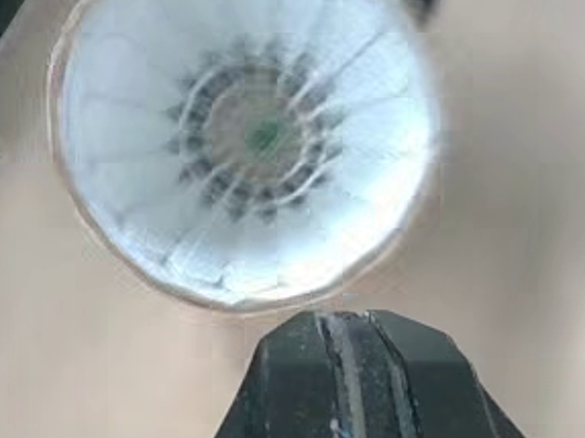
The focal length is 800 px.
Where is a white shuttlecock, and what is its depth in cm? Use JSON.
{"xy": [247, 108], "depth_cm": 19.0}
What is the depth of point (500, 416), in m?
0.072
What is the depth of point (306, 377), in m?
0.074
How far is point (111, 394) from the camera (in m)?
0.235
